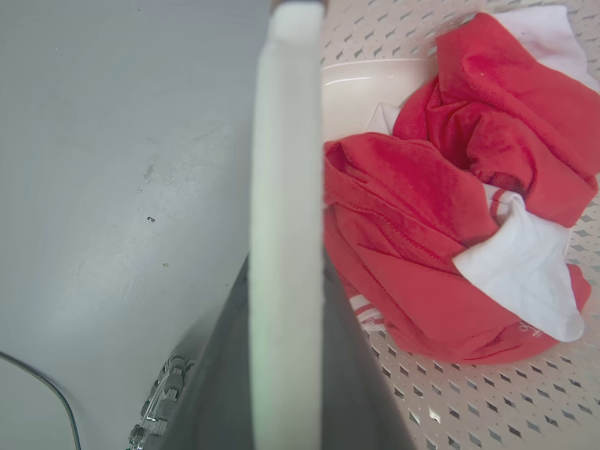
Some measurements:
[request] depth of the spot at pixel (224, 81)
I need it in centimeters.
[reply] 35.1 centimeters.
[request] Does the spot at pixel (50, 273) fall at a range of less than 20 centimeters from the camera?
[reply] No.
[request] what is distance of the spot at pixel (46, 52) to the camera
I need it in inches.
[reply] 13.3 inches.
